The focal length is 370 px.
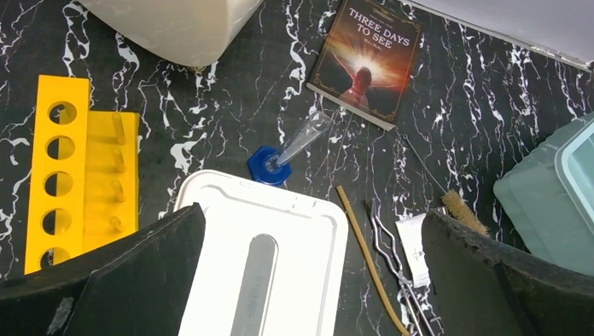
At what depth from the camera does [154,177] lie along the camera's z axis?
16.97 inches

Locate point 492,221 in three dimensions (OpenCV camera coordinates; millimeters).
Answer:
(322, 88, 587)

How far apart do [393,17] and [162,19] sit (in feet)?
1.29

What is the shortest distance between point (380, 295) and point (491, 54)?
51.5 centimetres

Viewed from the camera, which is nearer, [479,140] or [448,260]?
[448,260]

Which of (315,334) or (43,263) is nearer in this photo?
(43,263)

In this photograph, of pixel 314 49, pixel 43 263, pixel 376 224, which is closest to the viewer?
pixel 43 263

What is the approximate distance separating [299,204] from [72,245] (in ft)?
0.81

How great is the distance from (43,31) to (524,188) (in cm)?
66.9

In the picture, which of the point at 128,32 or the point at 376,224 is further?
the point at 376,224

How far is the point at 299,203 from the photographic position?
0.47 meters

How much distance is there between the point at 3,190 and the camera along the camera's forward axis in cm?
38.0

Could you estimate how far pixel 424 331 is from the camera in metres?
0.49

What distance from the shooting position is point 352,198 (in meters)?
0.51

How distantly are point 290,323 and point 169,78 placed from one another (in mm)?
332

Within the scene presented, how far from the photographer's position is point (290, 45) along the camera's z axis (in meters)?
0.54

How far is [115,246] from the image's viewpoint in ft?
0.34

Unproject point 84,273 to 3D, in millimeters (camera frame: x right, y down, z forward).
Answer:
(-47, 24, 84)

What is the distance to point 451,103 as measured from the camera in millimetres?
621

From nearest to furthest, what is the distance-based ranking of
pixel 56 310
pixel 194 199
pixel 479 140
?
pixel 56 310
pixel 194 199
pixel 479 140

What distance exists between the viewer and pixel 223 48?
1.224ft

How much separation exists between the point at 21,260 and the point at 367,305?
0.39 m

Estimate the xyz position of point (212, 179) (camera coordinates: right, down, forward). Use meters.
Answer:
(-0.099, 0.014, 0.439)
